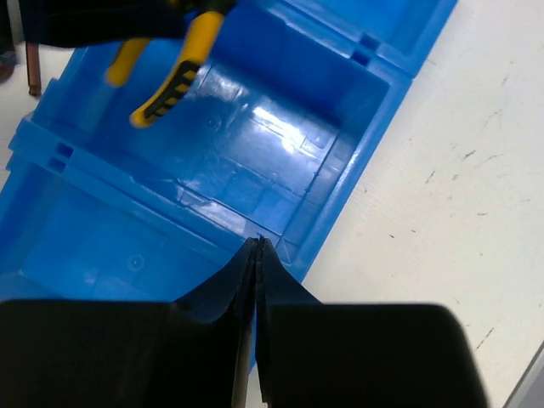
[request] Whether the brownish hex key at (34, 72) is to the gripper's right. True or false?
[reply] False.
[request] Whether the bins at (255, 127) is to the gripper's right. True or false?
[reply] False.
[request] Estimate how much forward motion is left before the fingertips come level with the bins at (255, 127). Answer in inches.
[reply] 6.9
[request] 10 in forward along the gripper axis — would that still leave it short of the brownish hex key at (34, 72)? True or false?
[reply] False.
